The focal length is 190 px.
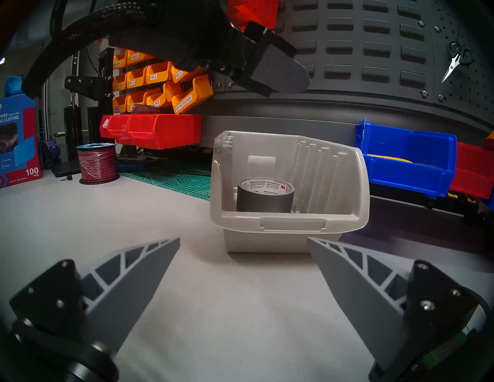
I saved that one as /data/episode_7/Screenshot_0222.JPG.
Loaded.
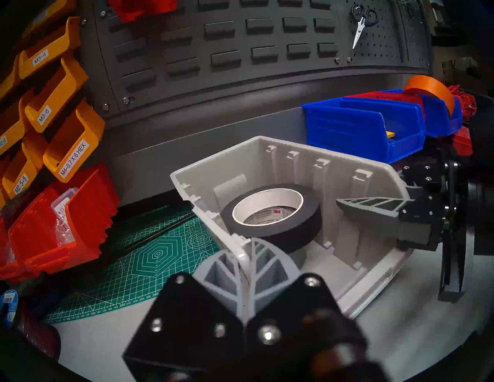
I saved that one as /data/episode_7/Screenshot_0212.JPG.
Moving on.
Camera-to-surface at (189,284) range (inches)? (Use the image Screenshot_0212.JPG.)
roughly 2.8 inches

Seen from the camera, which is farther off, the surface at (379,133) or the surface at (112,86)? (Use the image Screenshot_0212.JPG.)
the surface at (112,86)

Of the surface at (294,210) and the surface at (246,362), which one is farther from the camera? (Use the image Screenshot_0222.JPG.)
the surface at (294,210)

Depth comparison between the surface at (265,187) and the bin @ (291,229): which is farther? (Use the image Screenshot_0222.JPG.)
the surface at (265,187)

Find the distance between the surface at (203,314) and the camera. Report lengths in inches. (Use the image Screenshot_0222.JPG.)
roughly 5.4 inches

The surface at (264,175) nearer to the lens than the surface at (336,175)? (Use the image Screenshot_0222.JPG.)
no

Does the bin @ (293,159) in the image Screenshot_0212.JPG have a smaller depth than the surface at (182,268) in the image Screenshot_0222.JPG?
no

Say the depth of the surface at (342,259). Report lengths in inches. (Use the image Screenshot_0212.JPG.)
roughly 8.2 inches

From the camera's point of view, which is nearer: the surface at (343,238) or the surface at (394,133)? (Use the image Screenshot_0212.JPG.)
the surface at (343,238)

